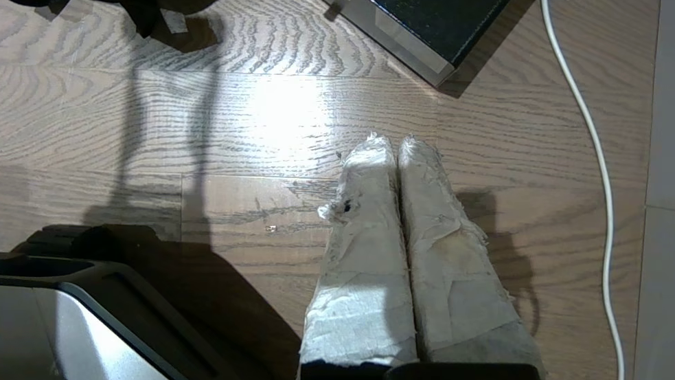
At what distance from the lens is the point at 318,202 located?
576mm

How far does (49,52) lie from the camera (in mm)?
584

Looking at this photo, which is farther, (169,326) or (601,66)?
(601,66)

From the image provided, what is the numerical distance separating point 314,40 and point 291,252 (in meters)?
0.28

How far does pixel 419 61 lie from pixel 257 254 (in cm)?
31.7

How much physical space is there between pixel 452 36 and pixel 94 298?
1.258 ft

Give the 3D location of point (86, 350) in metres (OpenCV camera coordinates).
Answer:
(-0.207, 0.132, 0.373)

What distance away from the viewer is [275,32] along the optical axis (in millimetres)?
567

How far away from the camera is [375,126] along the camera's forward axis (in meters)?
0.57

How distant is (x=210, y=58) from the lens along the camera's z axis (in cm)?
57.3

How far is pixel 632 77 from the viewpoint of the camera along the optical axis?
1.789ft

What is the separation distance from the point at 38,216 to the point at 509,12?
669 millimetres

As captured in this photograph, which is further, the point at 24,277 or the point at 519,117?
the point at 519,117

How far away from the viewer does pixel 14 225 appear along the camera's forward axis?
0.60 metres

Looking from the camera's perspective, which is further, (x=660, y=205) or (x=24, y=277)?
(x=660, y=205)

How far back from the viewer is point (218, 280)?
59.2 cm

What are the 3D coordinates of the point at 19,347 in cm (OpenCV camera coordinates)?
(-26.6, 13.2, 38.2)

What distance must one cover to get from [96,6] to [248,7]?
0.650ft

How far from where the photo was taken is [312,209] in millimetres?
578

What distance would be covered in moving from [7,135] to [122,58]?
185 mm

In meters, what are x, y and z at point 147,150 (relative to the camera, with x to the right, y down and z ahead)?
(-0.247, -0.051, 0.586)
